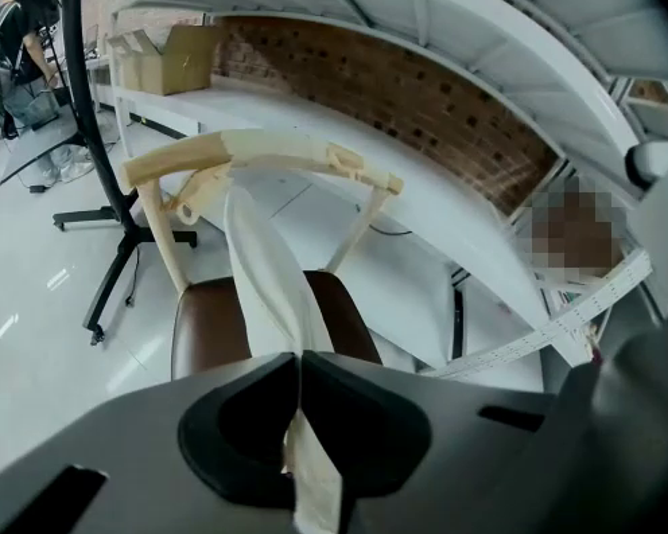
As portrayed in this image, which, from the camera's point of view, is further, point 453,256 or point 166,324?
point 166,324

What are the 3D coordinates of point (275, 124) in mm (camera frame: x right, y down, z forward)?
(-144, -384, 455)

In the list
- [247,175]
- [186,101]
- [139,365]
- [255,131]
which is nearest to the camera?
[255,131]

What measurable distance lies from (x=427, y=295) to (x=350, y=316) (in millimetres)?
647

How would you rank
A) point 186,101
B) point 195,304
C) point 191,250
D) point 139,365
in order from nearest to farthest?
point 195,304
point 186,101
point 139,365
point 191,250

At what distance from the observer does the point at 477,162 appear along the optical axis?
0.80 meters

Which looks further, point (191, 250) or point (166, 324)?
point (191, 250)

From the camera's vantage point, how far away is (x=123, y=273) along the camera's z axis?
1.873ft

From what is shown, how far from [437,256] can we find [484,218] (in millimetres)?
524

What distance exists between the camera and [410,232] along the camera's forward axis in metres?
1.08

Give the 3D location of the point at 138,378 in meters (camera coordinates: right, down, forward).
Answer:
(-0.629, 0.391, 0.437)

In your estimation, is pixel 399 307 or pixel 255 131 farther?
pixel 399 307

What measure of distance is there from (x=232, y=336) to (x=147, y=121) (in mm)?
2376

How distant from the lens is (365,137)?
647mm

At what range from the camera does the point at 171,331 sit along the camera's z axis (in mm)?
566

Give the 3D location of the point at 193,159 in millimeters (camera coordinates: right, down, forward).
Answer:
(-160, -127, 182)

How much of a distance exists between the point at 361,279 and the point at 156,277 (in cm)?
85.1

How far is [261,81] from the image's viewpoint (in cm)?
81.9

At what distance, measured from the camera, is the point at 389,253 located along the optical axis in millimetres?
998

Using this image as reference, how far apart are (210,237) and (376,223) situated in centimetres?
83.5

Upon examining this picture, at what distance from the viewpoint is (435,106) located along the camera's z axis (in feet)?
2.34

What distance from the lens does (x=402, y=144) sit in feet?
2.62

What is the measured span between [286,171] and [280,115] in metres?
0.57
